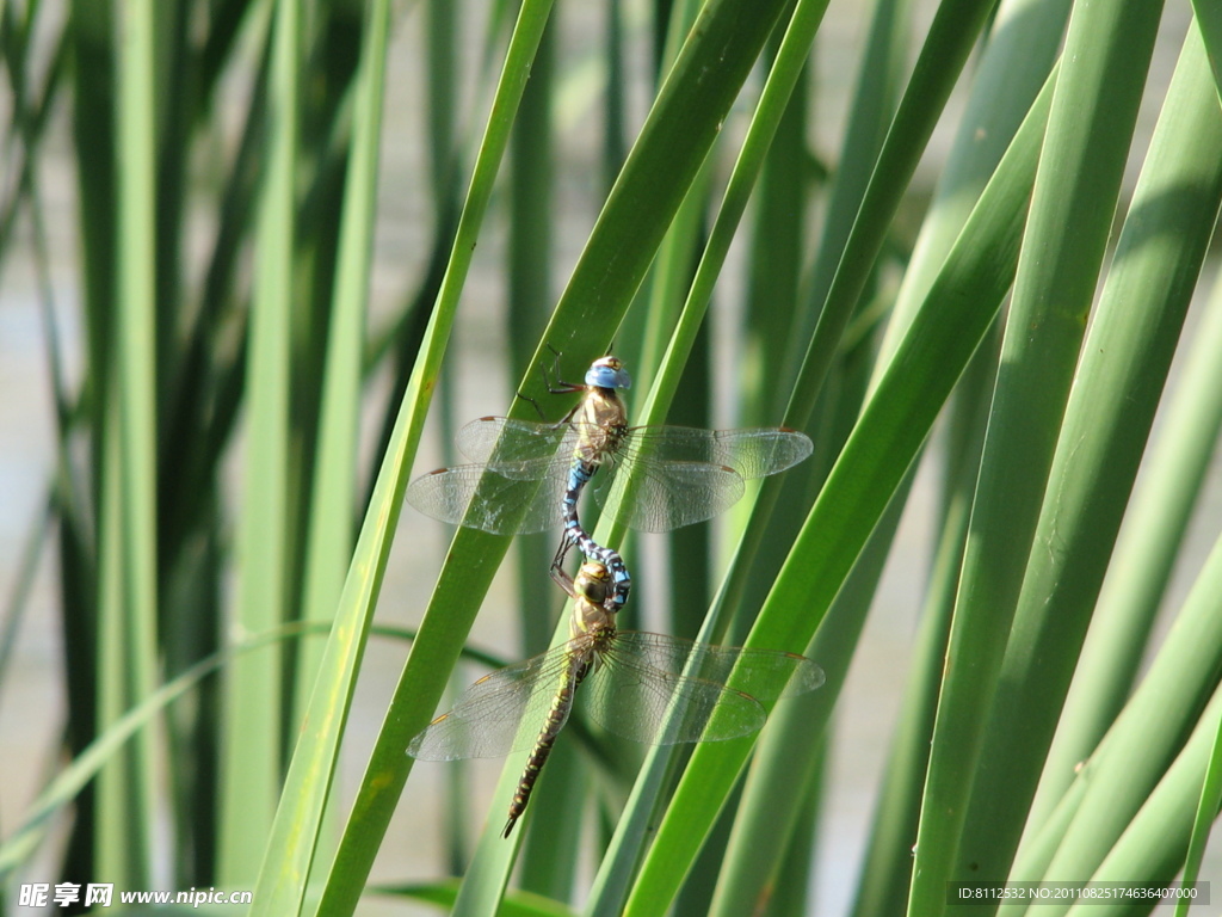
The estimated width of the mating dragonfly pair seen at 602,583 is 8.8cm.
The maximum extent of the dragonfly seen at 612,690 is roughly 8.0cm.
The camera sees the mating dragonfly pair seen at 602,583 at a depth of 30.4cm.
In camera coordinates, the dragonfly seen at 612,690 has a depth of 31.3cm.
